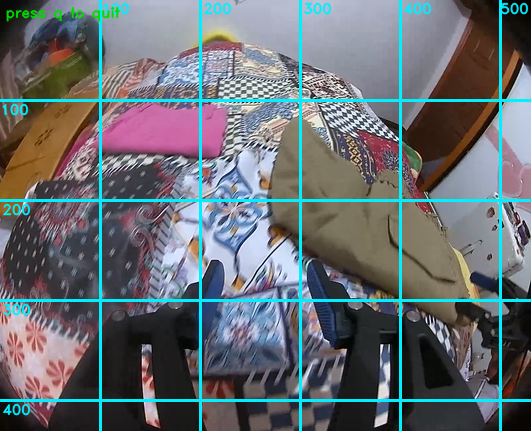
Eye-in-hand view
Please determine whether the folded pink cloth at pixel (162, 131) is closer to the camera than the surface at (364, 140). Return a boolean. True
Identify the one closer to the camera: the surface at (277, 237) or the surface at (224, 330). The surface at (224, 330) is nearer the lens.
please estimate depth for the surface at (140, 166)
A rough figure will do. 235 millimetres or so.
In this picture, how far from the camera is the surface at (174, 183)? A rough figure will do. About 223 millimetres from the camera.
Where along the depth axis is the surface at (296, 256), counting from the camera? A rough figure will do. Looks like 183 millimetres.
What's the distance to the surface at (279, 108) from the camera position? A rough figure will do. Close to 338 millimetres.
